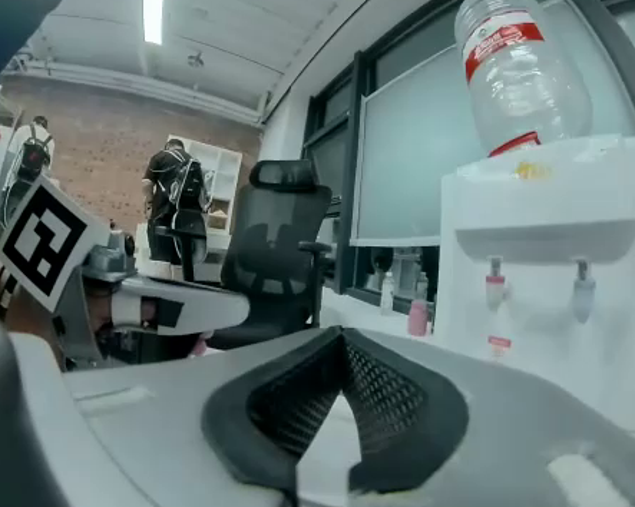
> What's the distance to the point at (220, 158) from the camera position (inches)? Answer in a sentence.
The point at (220, 158) is at a depth of 103.5 in.
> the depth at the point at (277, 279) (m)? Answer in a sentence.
From where the picture was taken, the point at (277, 279) is about 1.031 m away.
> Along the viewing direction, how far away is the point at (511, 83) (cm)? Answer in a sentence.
The point at (511, 83) has a depth from the camera of 20.6 cm.
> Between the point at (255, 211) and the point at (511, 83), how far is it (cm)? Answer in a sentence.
The straight-line distance between the point at (511, 83) and the point at (255, 211) is 109.5 cm.
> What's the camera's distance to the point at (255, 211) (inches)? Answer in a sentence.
The depth of the point at (255, 211) is 43.0 in.
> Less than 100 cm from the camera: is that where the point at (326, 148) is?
No
